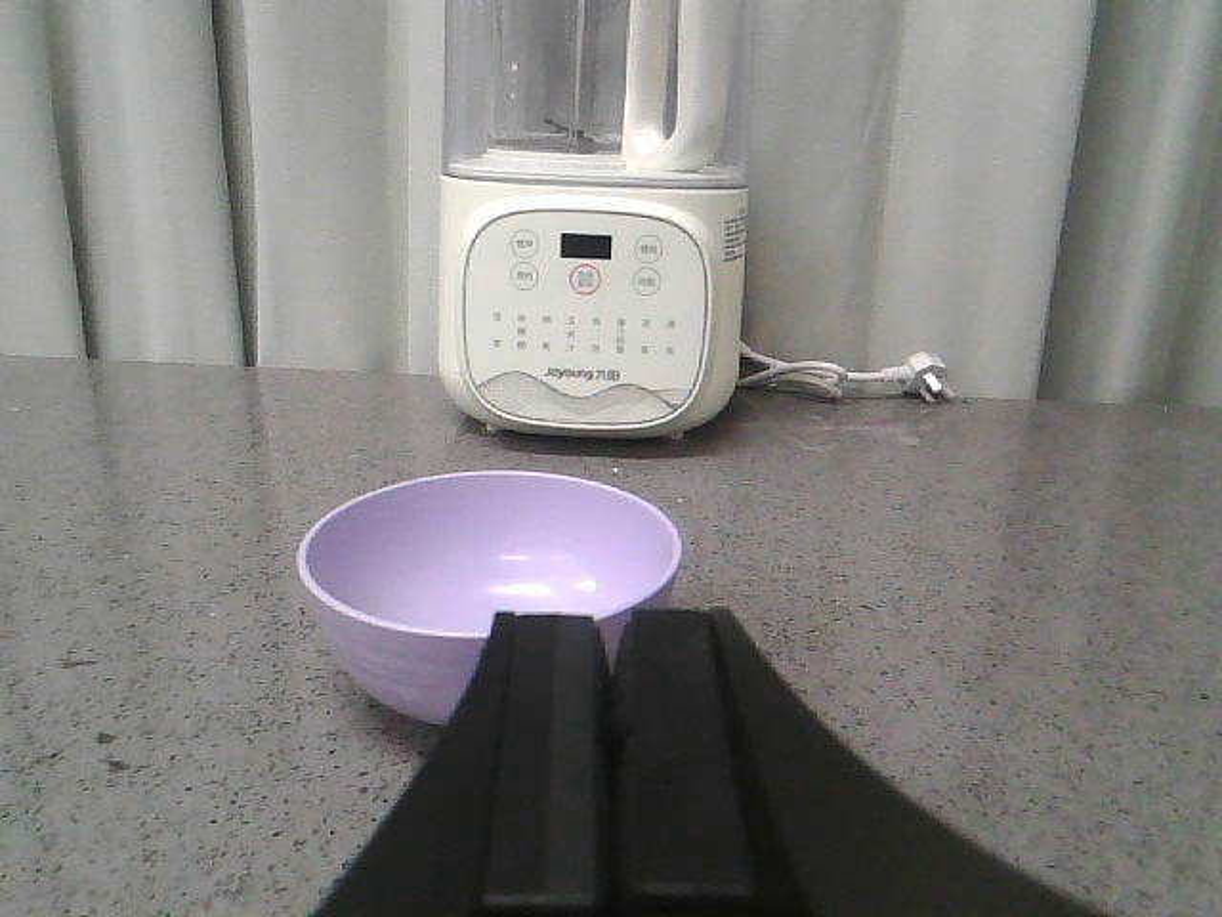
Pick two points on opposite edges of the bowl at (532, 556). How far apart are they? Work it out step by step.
True size ≈ 13.1 cm
Edges: (326, 639), (656, 507)
Size in pixels = √((656 - 326)² + (639 - 507)²) = 355 px
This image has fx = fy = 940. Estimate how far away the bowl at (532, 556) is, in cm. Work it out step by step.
Depth = focal length × true size / size in pixels = 940 × 13.1 / 355 = 34.7 cm
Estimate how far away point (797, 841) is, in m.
0.07
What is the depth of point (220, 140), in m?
0.74
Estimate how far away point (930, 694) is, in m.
0.36
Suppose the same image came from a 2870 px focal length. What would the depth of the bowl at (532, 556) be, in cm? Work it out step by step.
Depth = focal length × true size / size in pixels = 2870 × 13.1 / 355 = 105.9 cm
